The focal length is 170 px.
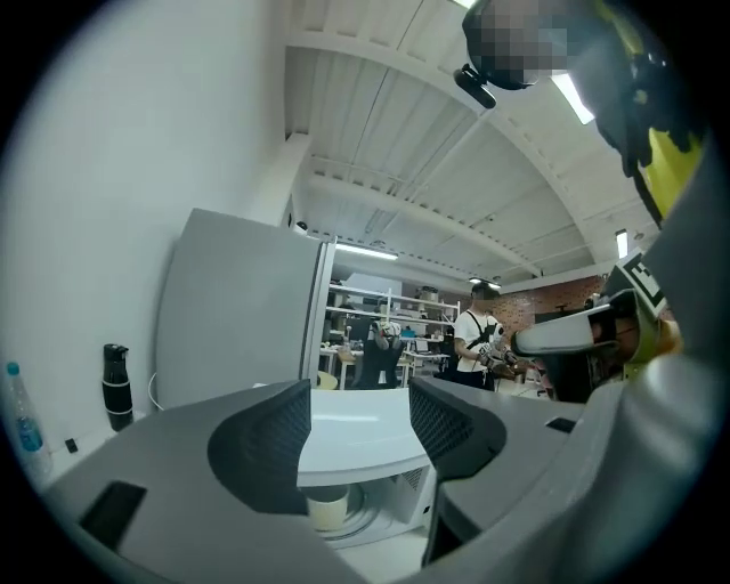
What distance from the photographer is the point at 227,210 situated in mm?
768

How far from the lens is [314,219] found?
2.915 meters

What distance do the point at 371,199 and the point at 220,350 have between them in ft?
7.228

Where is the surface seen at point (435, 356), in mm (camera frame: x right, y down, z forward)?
(1355, 1229, 3064)

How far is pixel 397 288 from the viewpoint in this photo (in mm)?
4722

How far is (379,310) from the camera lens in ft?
11.491

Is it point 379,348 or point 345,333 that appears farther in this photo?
point 345,333

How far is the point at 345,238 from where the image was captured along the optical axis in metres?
3.543

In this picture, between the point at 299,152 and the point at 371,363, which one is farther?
the point at 371,363

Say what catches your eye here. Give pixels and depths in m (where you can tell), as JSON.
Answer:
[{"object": "pale cup", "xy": [326, 509]}, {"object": "microwave", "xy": [341, 451], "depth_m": 0.188}]

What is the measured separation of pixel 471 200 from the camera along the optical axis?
6.303 ft

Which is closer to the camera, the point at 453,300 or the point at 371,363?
the point at 371,363

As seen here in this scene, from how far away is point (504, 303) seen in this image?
424.1 centimetres

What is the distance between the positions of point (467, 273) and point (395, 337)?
371.9cm

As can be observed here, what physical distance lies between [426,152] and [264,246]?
183.1 centimetres

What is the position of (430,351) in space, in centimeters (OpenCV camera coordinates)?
(140.2, 126.2, 342.3)

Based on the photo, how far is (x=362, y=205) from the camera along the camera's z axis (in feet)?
8.040

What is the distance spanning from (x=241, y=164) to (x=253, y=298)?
886 millimetres
